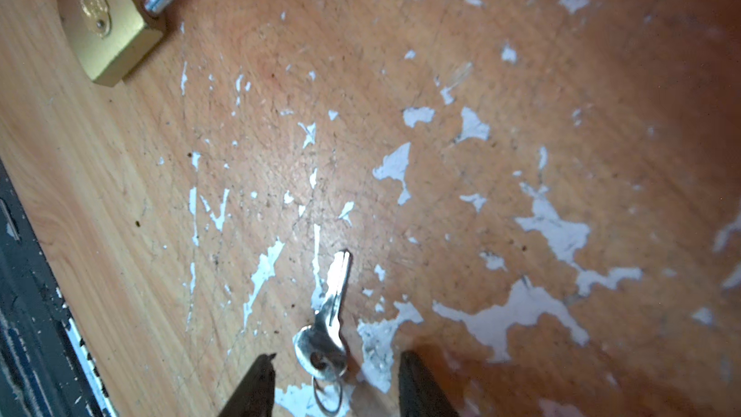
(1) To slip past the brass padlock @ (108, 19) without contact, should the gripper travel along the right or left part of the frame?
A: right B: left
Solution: A
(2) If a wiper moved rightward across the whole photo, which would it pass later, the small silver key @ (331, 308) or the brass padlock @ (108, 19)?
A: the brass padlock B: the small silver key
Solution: B
